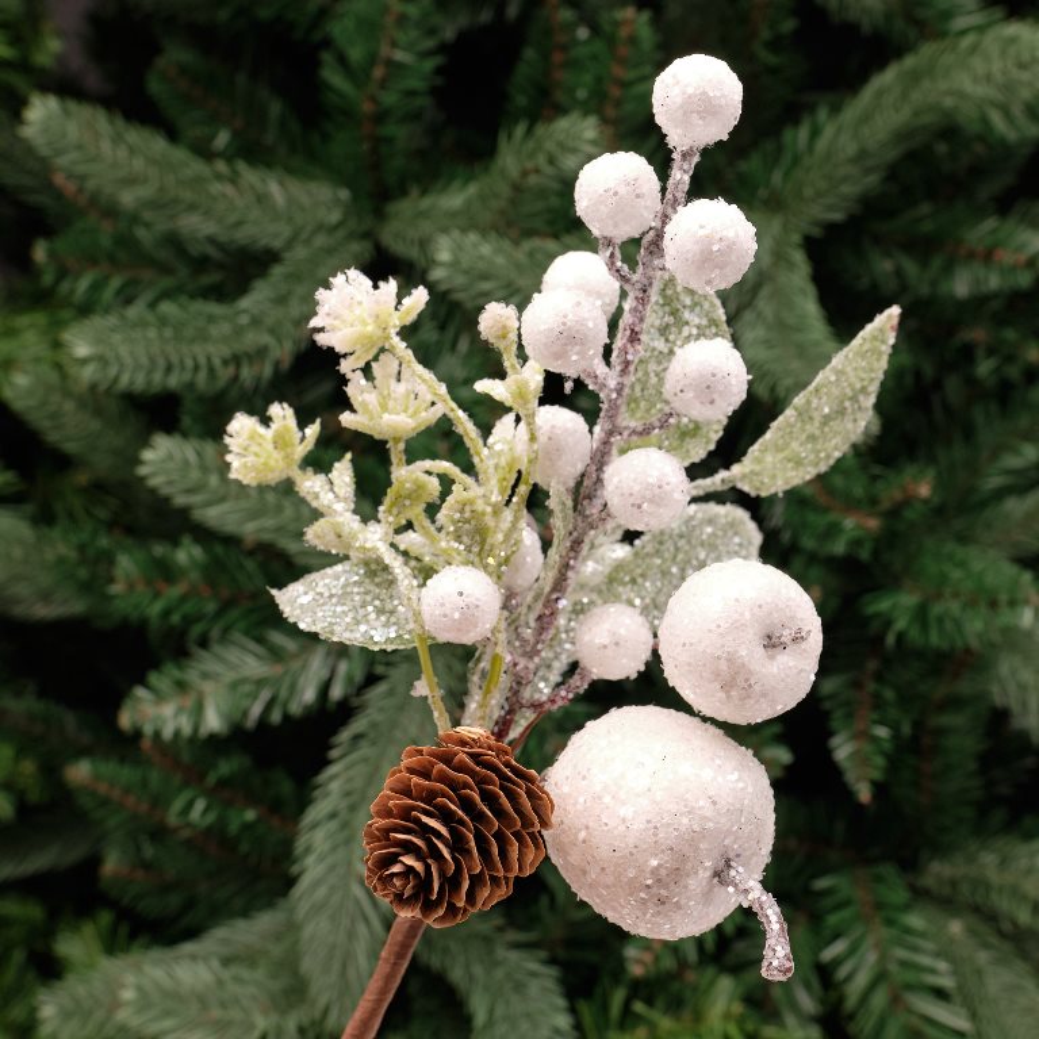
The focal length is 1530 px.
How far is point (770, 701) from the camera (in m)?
0.21
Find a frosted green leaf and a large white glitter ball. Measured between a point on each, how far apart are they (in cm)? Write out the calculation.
Frosted green leaf: pixel (651, 571), depth ≈ 24.8 cm
Large white glitter ball: pixel (658, 820), depth ≈ 21.2 cm
Offset across the image ≈ 3.3 cm
Depth offset = 24.8 - 21.2 = 3.6 cm
Total distance = √(offset across the image² + depth offset²) = √(3.3² + 3.6²) = 4.9 cm
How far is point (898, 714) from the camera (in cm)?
35.3
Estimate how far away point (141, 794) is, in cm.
36.9
